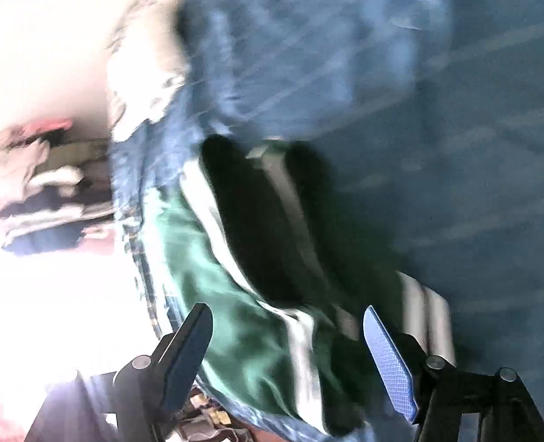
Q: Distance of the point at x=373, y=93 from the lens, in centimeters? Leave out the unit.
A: 22.0
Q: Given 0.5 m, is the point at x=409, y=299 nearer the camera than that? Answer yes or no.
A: yes
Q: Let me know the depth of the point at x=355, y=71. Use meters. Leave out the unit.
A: 0.231
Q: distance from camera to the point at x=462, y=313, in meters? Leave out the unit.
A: 0.175
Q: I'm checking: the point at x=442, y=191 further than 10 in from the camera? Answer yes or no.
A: no
